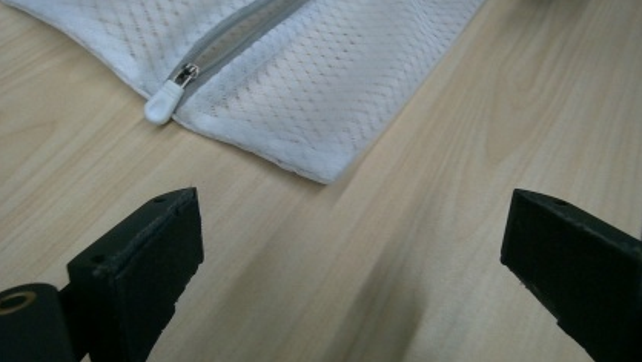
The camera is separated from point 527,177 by 15.0 cm.
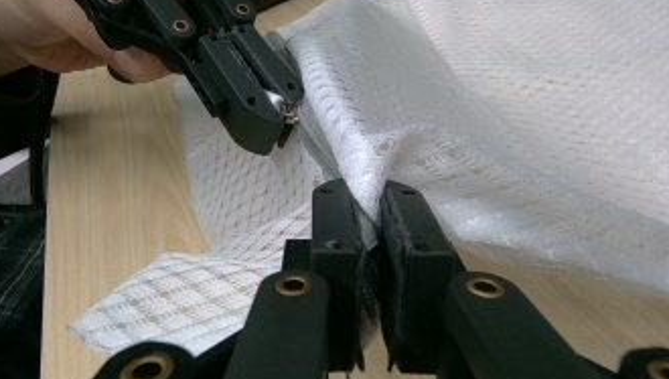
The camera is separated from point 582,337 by 14.9 cm.
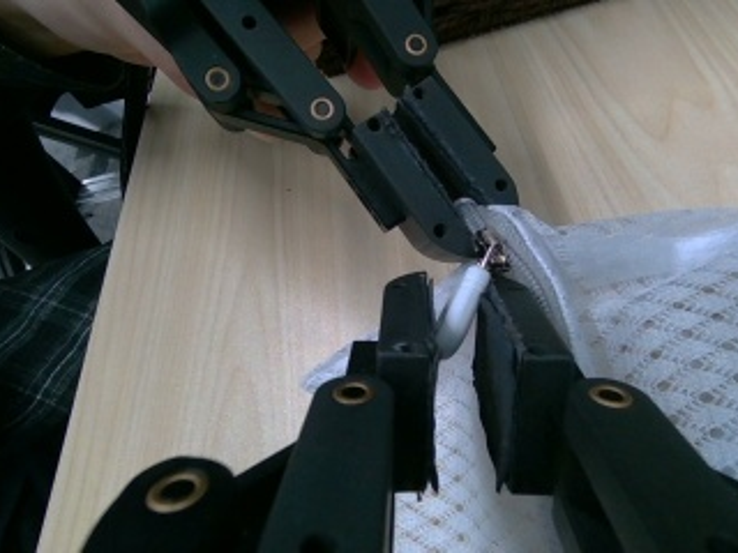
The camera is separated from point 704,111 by 17.8 cm.
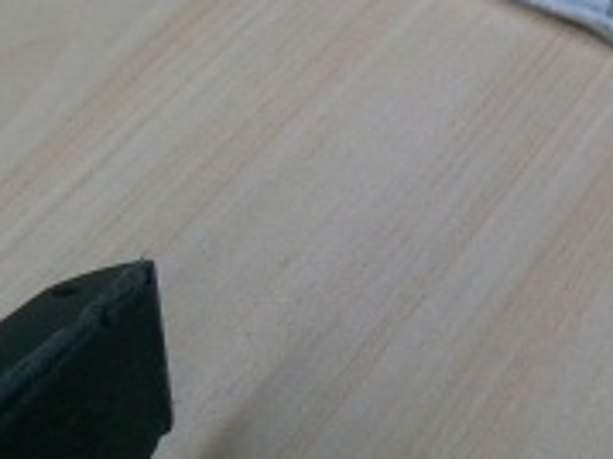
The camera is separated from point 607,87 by 14.0 cm.
